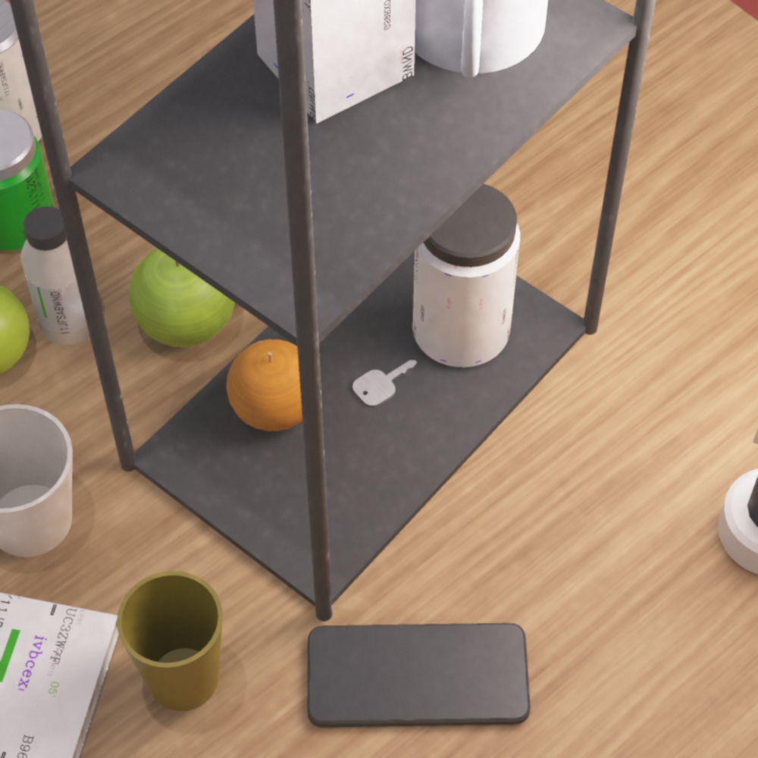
What's the depth to the spot at pixel (56, 515) in m? 1.21 m or so.
Need to know how much deeper the cup at (173, 634) is than the spot at pixel (293, 114). I need it in m. Roughly 0.40 m farther from the camera.
Report the depth value at the phone at (418, 674). I need it in m. Approximately 1.19 m.
Depth to the bottle at (52, 277), please. I need it in m. Approximately 1.27 m.
Estimate how far from the lens the jar at (468, 281) is. I need it in m. It's roughly 1.23 m from the lens.
What's the z-distance of the spot at pixel (496, 383) from the camera in m? It's about 1.32 m away.
Determine whether the spot at pixel (689, 516) is positioned at a distance of less than 3 m from the camera. yes
